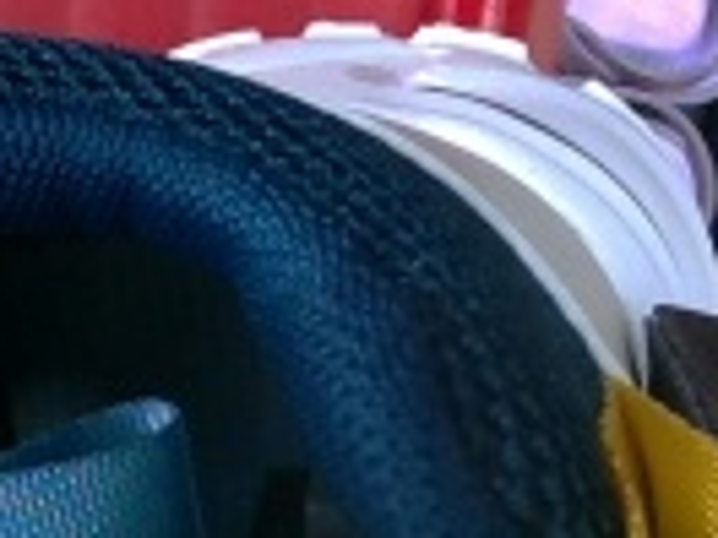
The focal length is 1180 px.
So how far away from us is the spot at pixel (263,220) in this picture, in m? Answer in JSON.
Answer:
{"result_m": 0.084}
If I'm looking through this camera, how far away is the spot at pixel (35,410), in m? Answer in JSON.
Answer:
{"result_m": 0.100}
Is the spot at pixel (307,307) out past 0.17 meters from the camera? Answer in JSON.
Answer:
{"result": false}
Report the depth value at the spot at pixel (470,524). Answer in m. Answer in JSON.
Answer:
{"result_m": 0.074}
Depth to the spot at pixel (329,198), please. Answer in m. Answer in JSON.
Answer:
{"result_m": 0.084}
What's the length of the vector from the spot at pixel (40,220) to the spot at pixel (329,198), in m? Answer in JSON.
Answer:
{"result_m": 0.021}
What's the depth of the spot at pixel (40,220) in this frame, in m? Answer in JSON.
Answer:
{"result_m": 0.088}
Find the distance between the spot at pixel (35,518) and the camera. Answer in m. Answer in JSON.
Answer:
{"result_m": 0.092}
